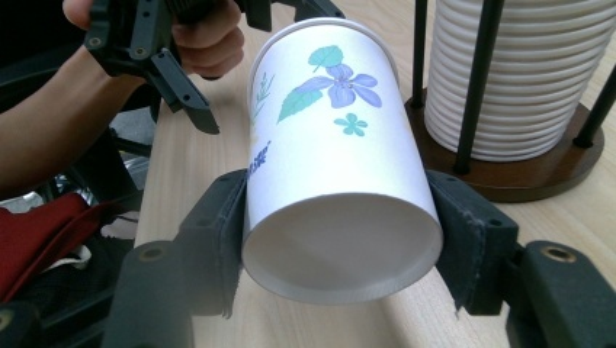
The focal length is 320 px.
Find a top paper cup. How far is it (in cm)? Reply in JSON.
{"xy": [343, 235], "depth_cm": 6.8}
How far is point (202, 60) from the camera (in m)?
0.212
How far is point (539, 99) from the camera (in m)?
0.138
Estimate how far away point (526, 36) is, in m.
0.122
